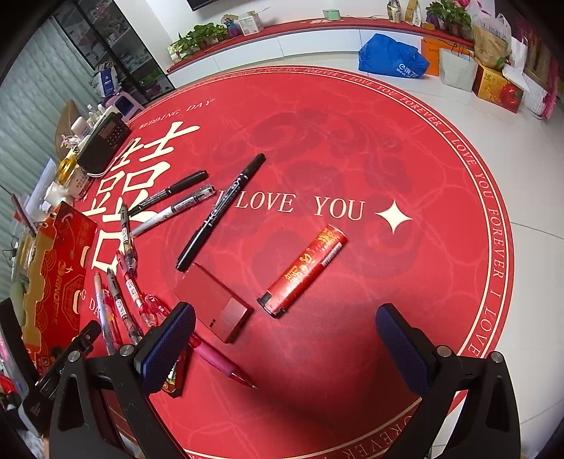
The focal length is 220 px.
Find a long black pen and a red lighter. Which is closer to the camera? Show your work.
Long black pen: at (200, 236), depth ≈ 19.1 cm
Red lighter: at (320, 252), depth ≈ 15.2 cm
Depths: 15.2 < 19.1
Closer to the camera: red lighter
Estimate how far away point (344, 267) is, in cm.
15.3
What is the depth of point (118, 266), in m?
0.23
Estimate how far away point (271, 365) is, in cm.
13.8
